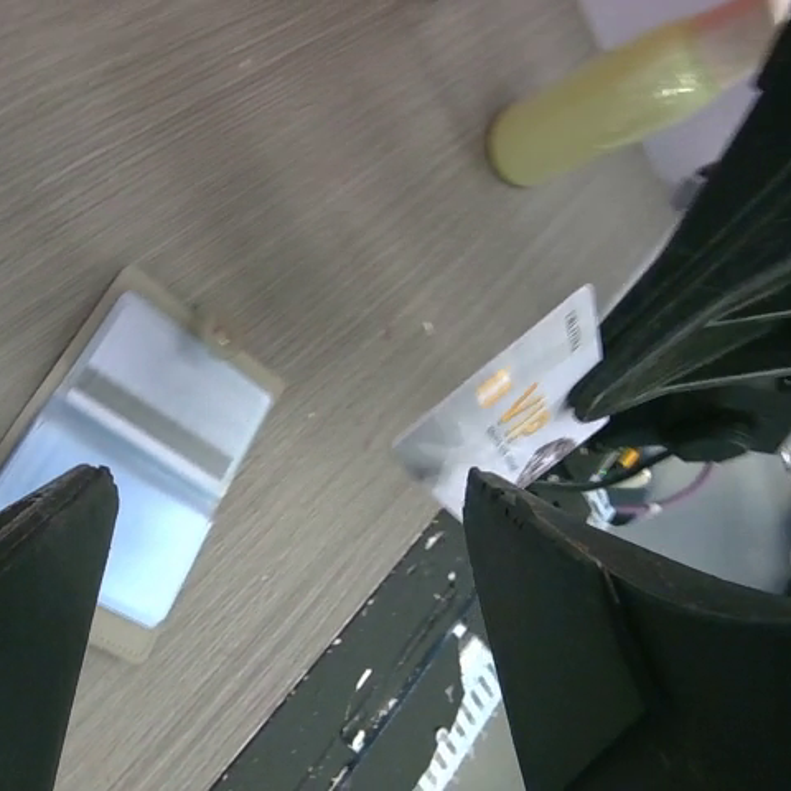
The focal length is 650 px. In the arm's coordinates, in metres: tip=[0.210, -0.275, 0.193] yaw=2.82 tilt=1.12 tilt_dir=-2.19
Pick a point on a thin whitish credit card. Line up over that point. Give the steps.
Thin whitish credit card: at (506, 424)
Going straight down, the gripper lands at: (88, 490)
Error right in the image ≈ 0.046 m
Error up in the image ≈ 0.012 m
Image right, in the arm's axes = (cos(yaw), sin(yaw)) = (cos(2.82), sin(2.82)) = (-0.949, 0.316)
Image up, in the arm's axes = (-sin(yaw), cos(yaw)) = (-0.316, -0.949)
Move = error right × image right + error up × image up = 0.046 × (-0.949, 0.316) + 0.012 × (-0.316, -0.949) = (-0.047, 0.003) m
Goal = tip + move = (0.210, -0.275) + (-0.047, 0.003) = (0.163, -0.272) m
Length of the move = √((-0.047)² + 0.003²) = 0.047 m
Lined up before the move (within 0.02 m)? 0.047 ≥ 0.02, so no
